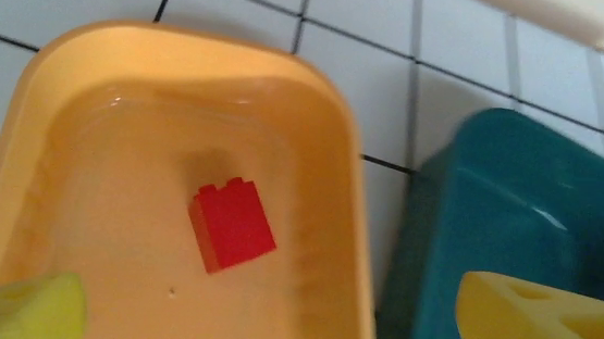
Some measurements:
- So, are my fingers currently right of the orange plastic tub located at (x=133, y=114)? Return a boolean.
- True
- Is the dark teal tub located at (x=513, y=201) positioned right of where the gripper is? Return a boolean.
- True
- Which vertical direction in the frame gets the orange plastic tub located at (x=133, y=114) over to the dark teal tub located at (x=513, y=201)?
- Down.
